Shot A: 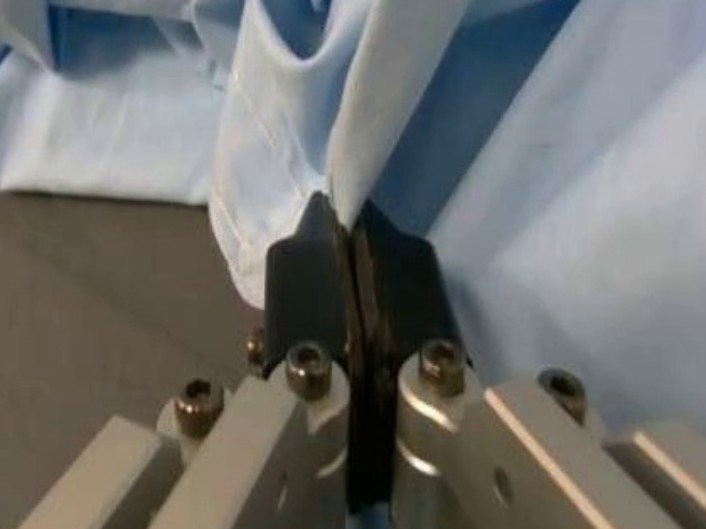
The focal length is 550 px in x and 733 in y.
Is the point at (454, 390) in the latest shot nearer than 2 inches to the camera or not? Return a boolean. false
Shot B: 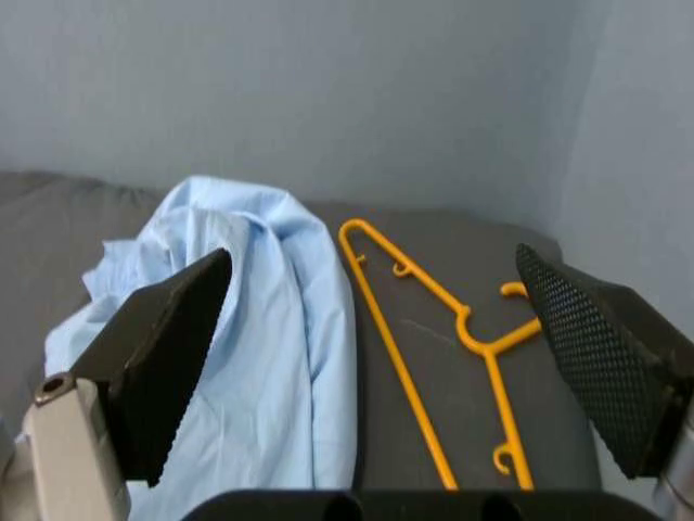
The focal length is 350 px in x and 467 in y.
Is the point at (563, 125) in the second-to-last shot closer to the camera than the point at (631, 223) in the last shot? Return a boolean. true
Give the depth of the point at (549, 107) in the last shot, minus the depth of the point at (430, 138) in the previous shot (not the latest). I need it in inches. 14.2
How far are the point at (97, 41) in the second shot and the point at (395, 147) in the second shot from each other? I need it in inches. 23.8
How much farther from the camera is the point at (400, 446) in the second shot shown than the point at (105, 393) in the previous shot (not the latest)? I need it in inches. 6.6
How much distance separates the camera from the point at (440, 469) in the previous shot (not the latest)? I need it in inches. 3.6
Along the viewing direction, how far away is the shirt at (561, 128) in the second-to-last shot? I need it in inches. 5.0
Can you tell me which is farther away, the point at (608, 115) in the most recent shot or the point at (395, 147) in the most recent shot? point at (395, 147) in the most recent shot
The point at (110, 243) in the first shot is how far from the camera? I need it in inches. 7.7
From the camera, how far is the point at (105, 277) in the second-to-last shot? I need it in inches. 7.6
